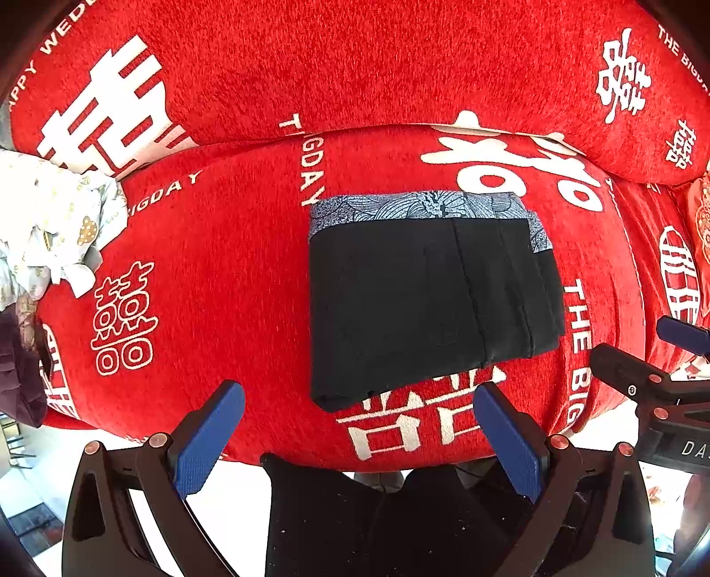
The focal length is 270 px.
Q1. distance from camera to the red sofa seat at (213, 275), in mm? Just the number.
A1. 355

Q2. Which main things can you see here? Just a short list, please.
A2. Red sofa, black cloth, gripper jaws, pale patterned fabric

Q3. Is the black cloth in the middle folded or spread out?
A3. The black cloth is folded into a rough rectangle.

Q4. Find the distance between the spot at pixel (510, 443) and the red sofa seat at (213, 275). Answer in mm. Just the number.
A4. 391

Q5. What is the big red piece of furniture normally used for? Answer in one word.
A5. Sitting

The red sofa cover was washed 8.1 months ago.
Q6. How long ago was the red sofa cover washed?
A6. 8.1 months ago

